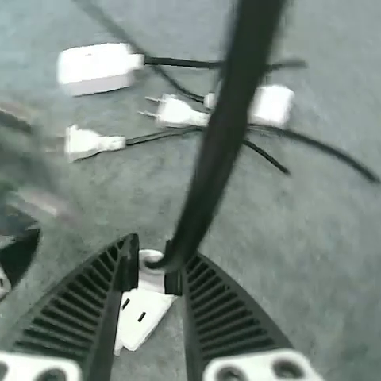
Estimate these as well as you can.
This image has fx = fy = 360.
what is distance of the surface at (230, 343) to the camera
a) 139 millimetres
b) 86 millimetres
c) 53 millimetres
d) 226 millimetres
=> b
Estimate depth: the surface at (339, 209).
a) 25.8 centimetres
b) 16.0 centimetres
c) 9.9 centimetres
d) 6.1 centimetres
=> a
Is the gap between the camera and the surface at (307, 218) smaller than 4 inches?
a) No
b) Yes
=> a
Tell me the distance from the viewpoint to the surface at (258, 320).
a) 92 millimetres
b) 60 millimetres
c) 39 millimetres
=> a
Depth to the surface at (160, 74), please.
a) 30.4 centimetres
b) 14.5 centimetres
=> a
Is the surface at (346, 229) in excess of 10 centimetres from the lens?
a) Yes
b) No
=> a
